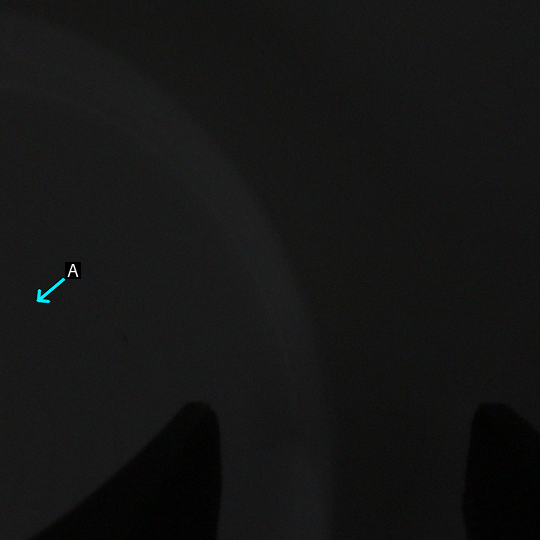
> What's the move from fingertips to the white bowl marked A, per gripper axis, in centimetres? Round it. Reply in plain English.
The TCP reaches the white bowl marked A after a tool-frame translation of 7 centimeters to the left, 1 centimeter up and 4 centimeters forward.
